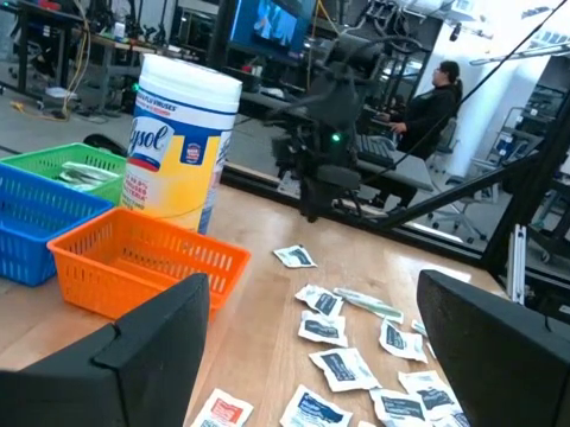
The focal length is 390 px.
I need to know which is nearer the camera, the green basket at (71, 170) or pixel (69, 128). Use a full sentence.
Of the green basket at (71, 170) and pixel (69, 128), the camera is closer to the green basket at (71, 170).
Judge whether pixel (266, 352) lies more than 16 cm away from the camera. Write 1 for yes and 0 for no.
1
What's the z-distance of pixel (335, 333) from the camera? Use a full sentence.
The z-distance from the camera to pixel (335, 333) is 39.7 cm.
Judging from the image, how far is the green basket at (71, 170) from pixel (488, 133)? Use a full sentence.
The actual distance between the green basket at (71, 170) and pixel (488, 133) is close to 418.1 cm.
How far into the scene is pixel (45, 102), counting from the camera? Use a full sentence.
Along the camera's viewing axis, pixel (45, 102) is 334.5 cm out.
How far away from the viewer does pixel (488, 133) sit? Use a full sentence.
Pixel (488, 133) sits 389.8 cm from the camera.
